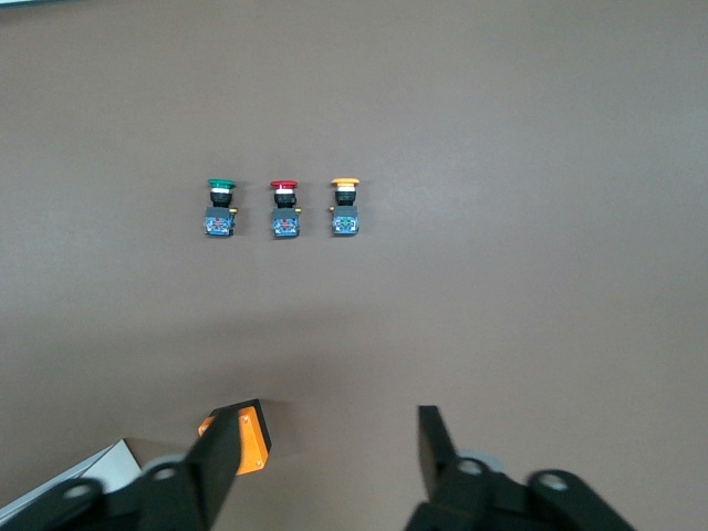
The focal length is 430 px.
> Can you tell how far pixel (179, 167) is from the camera? Reply in plain English.
Roughly 24.2 in from the viewpoint.
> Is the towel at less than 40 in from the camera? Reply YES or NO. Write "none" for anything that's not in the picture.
none
> Estimate how far from the lens the orange box is. Reply in plain English. Write "none" for anything that's not in the picture.
It's about 22.6 in away.
